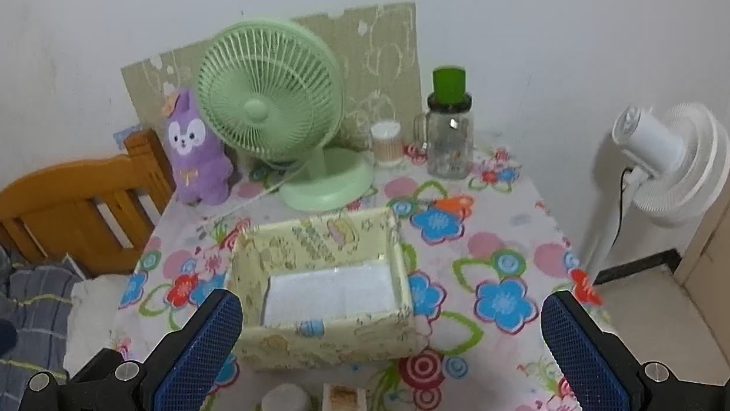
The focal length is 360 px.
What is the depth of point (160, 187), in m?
0.679
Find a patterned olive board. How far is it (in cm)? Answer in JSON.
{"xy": [382, 52], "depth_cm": 62.0}
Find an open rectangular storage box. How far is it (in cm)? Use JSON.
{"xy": [329, 337], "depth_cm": 32.2}
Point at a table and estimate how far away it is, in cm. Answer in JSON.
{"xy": [505, 352], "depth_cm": 36.1}
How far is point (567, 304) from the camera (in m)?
0.097
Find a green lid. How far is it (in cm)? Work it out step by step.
Location: (449, 84)
Opposite edges: (449, 66), (449, 105)
Size in the image = 105 − 66 = 39 px
Real size ≈ 6.0 cm
Distance from the camera = focal length × real size / size in the image = 360 × 6.0 / 39 = 55.4 cm
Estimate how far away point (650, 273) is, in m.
1.179
